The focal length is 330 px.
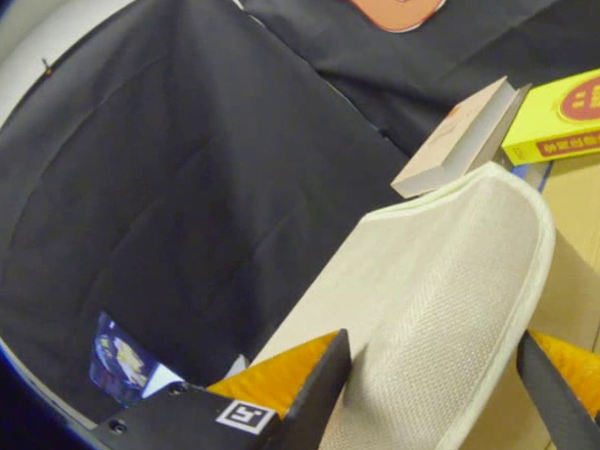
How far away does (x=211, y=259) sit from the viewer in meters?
1.066

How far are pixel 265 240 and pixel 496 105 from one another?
0.820 metres

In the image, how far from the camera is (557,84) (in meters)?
0.345

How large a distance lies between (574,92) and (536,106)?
0.068 meters

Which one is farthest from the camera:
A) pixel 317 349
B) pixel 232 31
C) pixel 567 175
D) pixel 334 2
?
pixel 232 31

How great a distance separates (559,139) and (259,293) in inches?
39.17

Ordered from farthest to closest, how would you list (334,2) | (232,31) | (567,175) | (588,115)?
(232,31), (334,2), (567,175), (588,115)

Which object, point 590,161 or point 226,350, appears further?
point 226,350

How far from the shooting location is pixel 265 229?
3.509 feet

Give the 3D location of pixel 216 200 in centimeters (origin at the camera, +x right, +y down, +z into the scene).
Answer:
(-28.1, -7.9, 105.2)

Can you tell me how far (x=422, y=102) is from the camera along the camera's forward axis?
0.842m

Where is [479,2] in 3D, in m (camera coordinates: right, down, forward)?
(0.331, -0.567, 0.484)

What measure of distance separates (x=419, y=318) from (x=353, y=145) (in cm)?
98.5

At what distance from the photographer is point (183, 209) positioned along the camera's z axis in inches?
40.72

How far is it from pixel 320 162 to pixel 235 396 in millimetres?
995

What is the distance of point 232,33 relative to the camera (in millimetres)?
1004

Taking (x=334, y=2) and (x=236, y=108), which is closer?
(x=334, y=2)

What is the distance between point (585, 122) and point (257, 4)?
1.176 m

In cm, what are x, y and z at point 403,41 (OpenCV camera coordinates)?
(22.8, -56.2, 72.5)

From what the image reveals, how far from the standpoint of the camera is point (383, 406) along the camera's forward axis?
0.334 feet

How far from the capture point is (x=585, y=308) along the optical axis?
0.486 ft

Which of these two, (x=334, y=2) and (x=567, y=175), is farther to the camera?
(x=334, y=2)

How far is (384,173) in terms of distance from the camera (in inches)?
40.88
